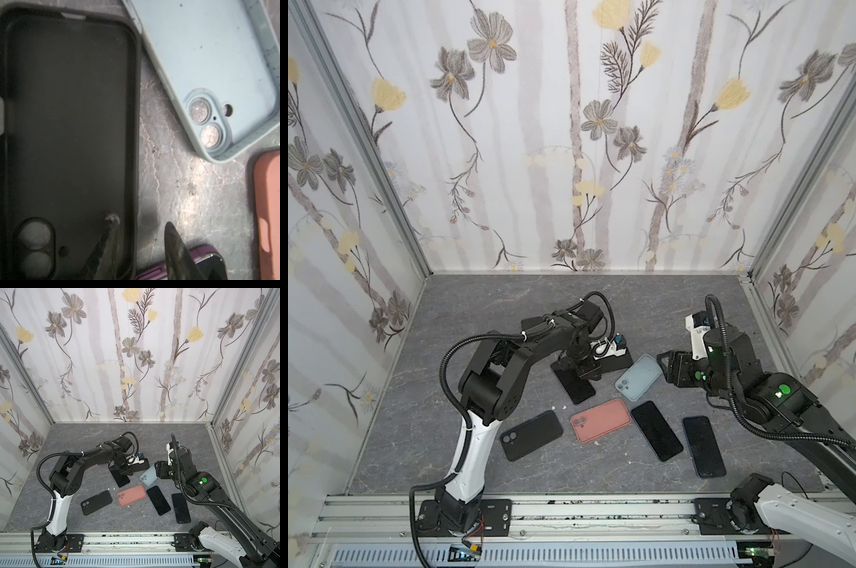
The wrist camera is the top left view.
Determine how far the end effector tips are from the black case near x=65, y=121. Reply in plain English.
The distance from the fingertips to the black case near x=65, y=121 is 7.3 centimeters.
